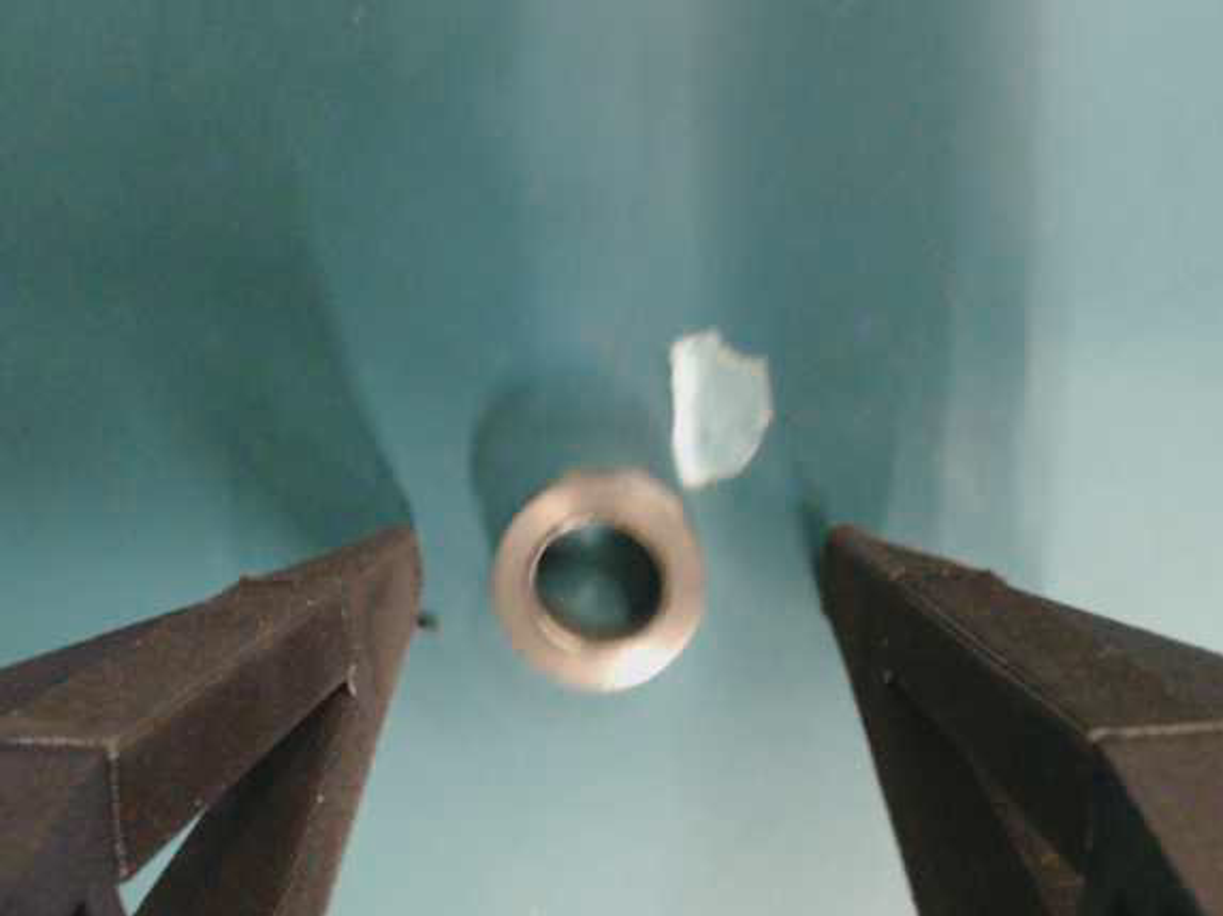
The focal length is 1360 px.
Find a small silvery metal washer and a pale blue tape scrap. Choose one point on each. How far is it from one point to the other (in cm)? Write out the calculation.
Small silvery metal washer: pixel (598, 577), depth ≈ 15.9 cm
Pale blue tape scrap: pixel (720, 402), depth ≈ 15.5 cm
Gap in the image plane ≈ 2.5 cm
Depth gap = 15.9 - 15.5 = 0.4 cm
Total distance = √(gap in the image plane² + depth gap²) = √(2.5² + 0.4²) = 2.5 cm
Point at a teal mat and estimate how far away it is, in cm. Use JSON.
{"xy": [1155, 321], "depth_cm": 15.3}
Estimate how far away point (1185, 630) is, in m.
0.161
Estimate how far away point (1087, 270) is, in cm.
15.2
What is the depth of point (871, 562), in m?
0.150
